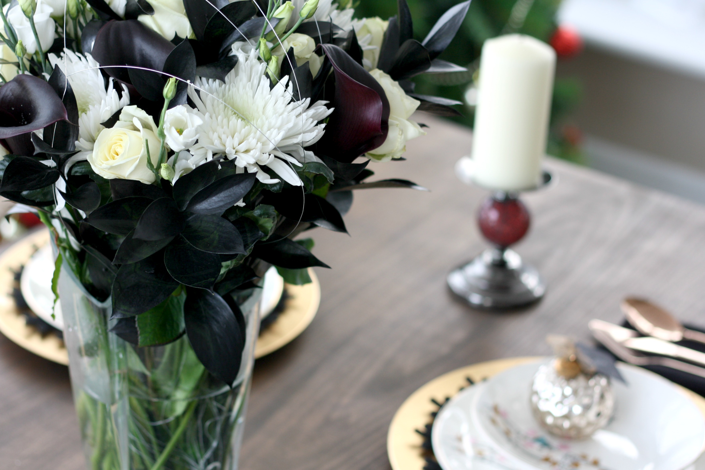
Check whether the width of the black leaf seen at 214,334 is under 2 cm. (Y/N)
Answer: N
Before I go further, how long is the black leaf seen at 214,334? [cm]
Answer: 6.4 cm
How long is the white pillar candle seen at 512,112 please? [cm]
Answer: 15.0 cm
how wide would u say the white pillar candle seen at 512,112 is
[cm]
Answer: 6.9 cm
How do the candle holder seen at 499,260 and the black leaf seen at 214,334 compare, which is closer to the camera?
Answer: The black leaf
Set the gripper width for the red glass sphere on candle holder seen at 503,221: how wide is it? [cm]
Answer: 4.8 cm
Is the breadth of the candle holder seen at 499,260 smaller than 3 cm? (Y/N)
Answer: N
